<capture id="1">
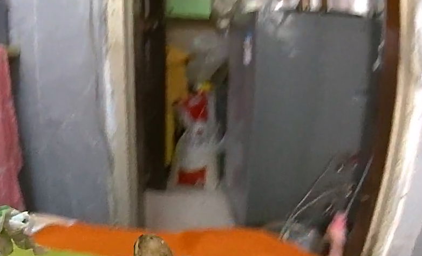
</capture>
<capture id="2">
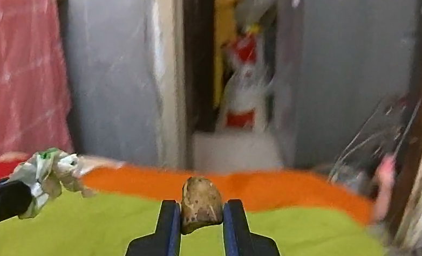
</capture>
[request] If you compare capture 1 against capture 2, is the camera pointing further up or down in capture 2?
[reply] down
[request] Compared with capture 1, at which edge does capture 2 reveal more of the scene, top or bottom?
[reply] bottom
